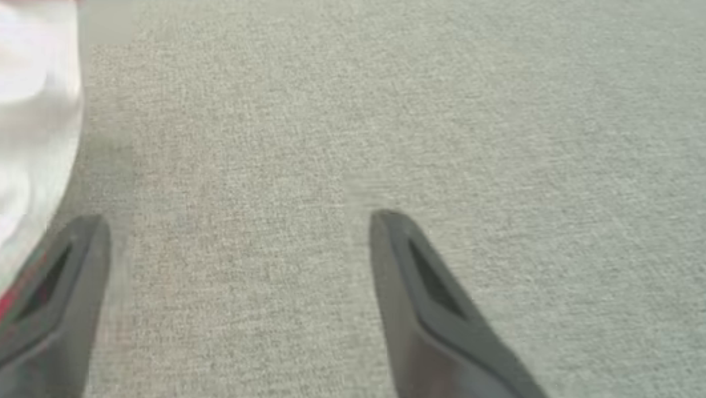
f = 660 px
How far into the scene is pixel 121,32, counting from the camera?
347 millimeters
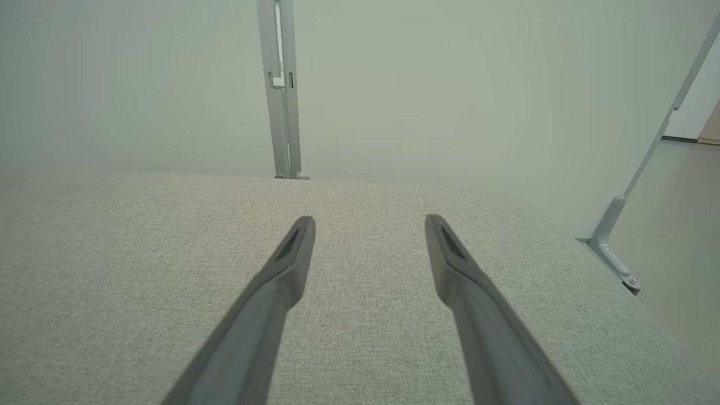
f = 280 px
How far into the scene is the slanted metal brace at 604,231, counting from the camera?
859 millimeters
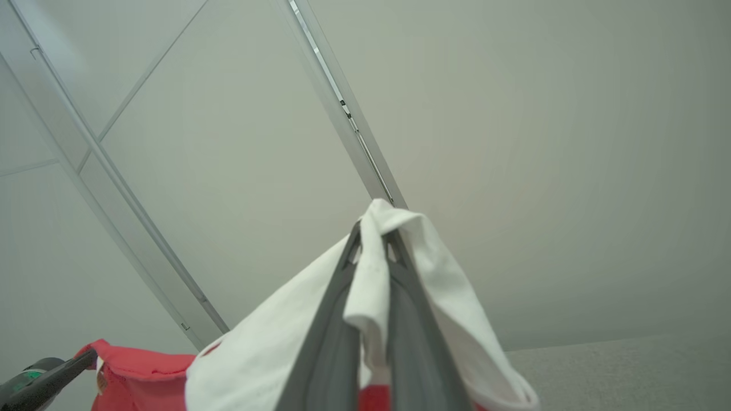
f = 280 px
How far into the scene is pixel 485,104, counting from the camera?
570 millimeters
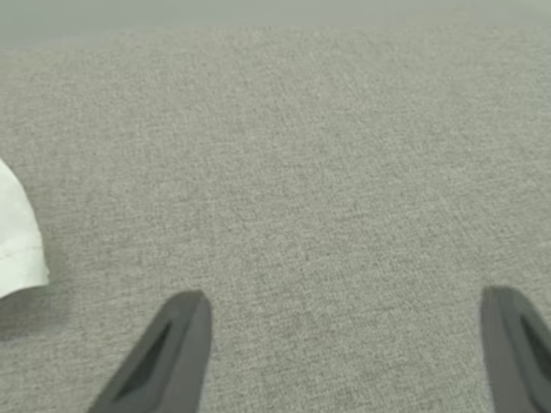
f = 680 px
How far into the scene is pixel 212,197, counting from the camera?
281 millimeters
